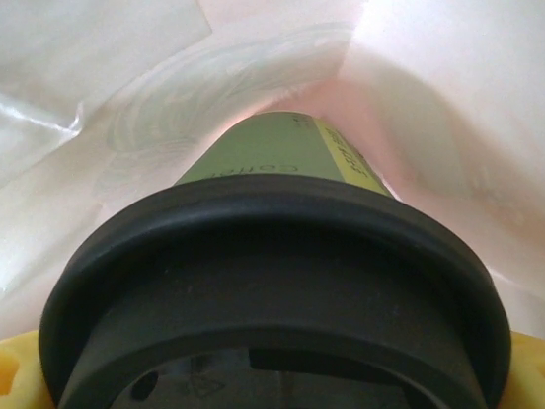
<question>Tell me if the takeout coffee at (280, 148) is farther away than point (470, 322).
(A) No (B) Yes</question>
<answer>(B) Yes</answer>
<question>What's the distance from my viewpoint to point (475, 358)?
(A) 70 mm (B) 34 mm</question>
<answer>(A) 70 mm</answer>
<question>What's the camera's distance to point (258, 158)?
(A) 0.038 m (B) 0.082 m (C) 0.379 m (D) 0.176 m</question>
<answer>(B) 0.082 m</answer>
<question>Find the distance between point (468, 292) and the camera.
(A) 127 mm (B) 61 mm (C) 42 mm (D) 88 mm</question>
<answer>(B) 61 mm</answer>
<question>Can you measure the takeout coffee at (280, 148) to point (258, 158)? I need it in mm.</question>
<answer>10 mm</answer>
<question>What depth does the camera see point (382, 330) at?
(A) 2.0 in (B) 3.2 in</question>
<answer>(A) 2.0 in</answer>
